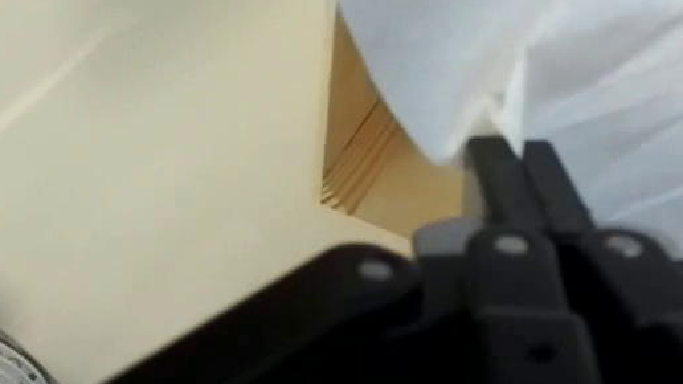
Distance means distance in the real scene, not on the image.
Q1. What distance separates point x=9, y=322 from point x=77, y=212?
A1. Around 230 millimeters.

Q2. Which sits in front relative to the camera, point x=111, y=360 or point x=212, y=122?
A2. Point x=212, y=122.

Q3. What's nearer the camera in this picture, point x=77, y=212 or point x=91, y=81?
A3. Point x=91, y=81.

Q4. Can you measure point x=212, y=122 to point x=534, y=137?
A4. Around 370 millimeters.

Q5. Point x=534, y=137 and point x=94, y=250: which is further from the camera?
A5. Point x=94, y=250.

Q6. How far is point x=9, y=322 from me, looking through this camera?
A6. Around 834 millimeters.

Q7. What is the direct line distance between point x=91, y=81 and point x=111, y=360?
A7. Around 318 millimeters.

